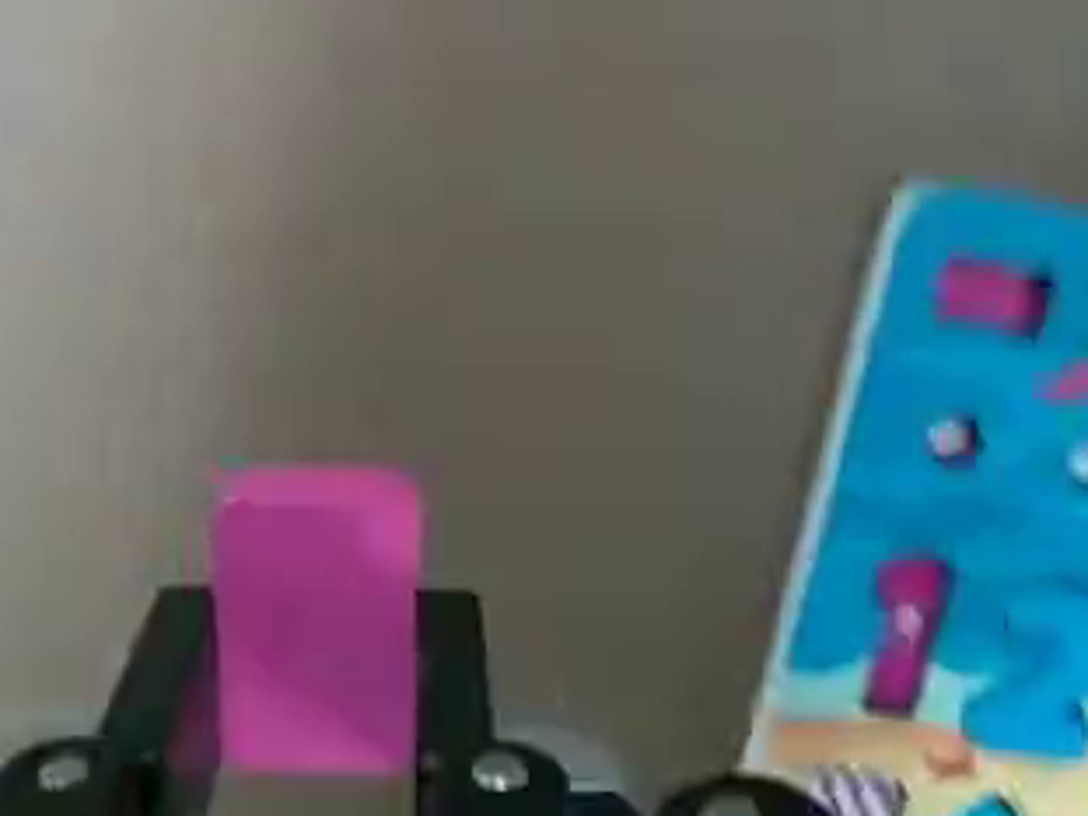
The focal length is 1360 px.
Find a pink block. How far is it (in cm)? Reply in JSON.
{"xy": [313, 544], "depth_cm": 14.8}
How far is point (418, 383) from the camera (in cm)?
29.3
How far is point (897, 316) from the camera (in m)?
0.29
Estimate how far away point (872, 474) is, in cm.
29.5
